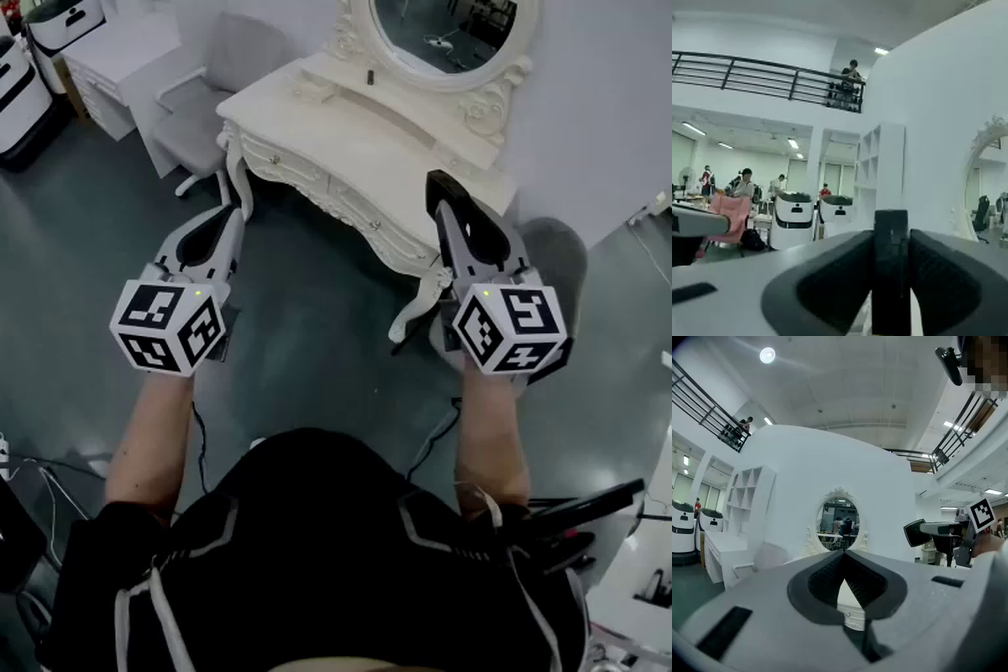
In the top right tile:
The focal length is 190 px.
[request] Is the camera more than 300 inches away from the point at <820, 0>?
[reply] no
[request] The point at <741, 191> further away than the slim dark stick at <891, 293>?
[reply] yes
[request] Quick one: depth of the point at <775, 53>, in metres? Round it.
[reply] 4.01
